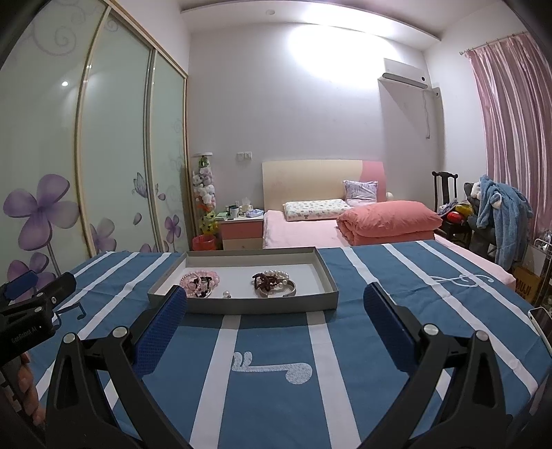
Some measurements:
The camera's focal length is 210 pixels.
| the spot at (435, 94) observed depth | 2.075 m |
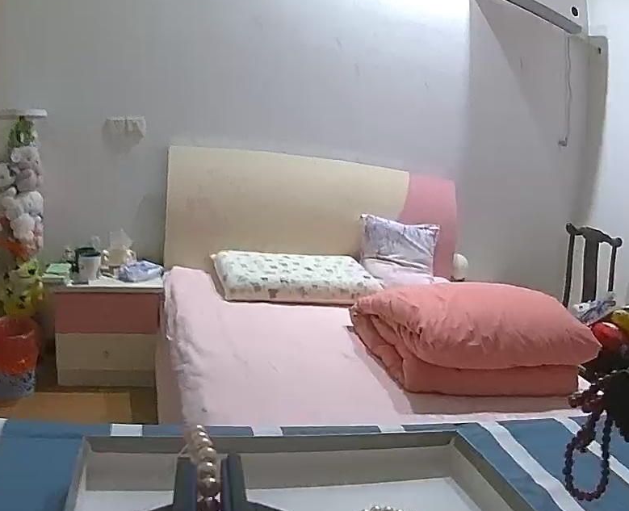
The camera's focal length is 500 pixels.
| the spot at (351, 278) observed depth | 2.056 m |
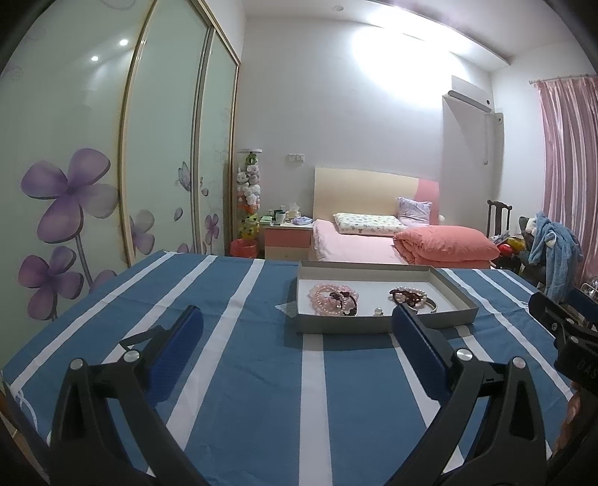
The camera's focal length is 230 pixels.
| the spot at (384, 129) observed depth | 2.172 m |
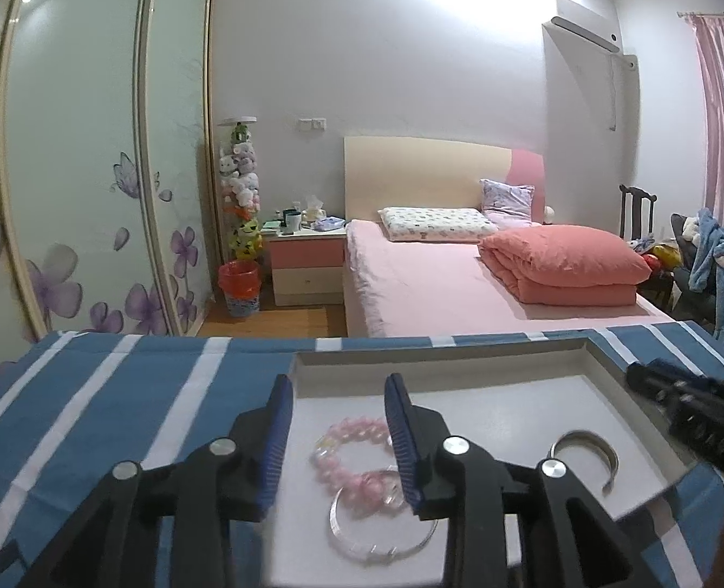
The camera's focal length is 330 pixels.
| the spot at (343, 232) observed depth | 1.921 m |
